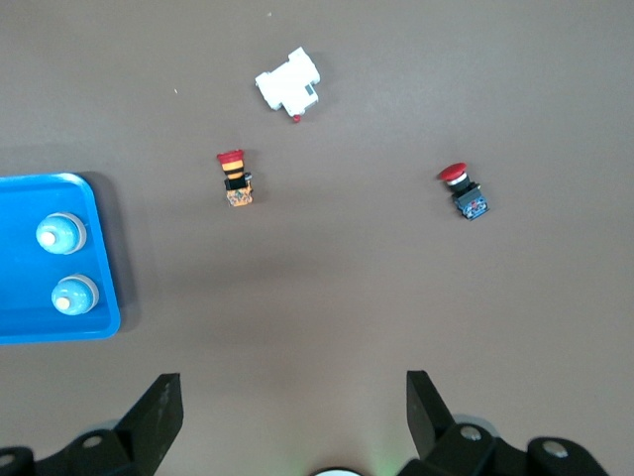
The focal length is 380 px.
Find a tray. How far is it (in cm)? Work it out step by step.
Pixel: (20, 258)
Edges: (52, 173), (61, 341)
Apparent size = sqrt((61 - 52)^2 + (341 - 173)^2) = 168 px
True size: about 26.7 cm
Depth = focal length * true size / apparent size = 380 * 26.7 / 168 = 60.4 cm
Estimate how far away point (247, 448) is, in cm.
68.8
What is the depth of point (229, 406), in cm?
66.6
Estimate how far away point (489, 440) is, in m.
0.101
